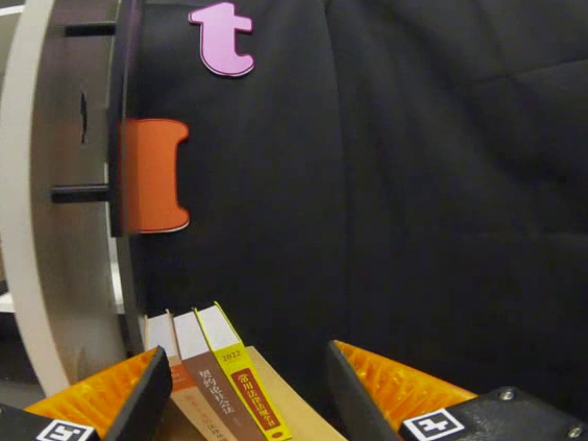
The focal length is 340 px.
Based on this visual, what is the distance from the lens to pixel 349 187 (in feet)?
3.527

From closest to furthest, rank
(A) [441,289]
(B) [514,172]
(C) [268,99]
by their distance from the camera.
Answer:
(B) [514,172], (A) [441,289], (C) [268,99]

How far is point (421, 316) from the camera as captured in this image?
858 mm

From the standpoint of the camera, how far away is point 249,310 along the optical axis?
3.120ft

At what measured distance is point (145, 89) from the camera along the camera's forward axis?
80.2 centimetres

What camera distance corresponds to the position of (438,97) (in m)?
0.793

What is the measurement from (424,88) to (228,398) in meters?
0.943

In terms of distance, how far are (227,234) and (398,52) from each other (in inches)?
32.54

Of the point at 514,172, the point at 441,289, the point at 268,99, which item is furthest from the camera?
the point at 268,99

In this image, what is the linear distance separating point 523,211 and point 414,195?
0.327m

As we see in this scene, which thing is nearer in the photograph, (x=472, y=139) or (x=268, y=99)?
(x=472, y=139)

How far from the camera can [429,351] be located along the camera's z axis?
2.713ft

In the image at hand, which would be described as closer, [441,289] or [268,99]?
[441,289]

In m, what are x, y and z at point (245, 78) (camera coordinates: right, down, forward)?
(-0.136, -0.487, 0.920)

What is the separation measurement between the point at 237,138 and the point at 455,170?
0.608m

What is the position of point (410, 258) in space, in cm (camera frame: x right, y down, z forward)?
(33.1, 12.3, 90.0)

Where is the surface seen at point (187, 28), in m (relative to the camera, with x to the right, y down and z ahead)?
(-0.310, -0.673, 0.831)

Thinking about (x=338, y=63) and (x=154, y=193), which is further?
(x=338, y=63)

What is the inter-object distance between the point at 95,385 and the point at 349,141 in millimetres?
1081

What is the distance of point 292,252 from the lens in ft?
3.251

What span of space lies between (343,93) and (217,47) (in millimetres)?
467

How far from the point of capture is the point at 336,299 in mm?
1060

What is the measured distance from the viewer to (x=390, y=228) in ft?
3.186
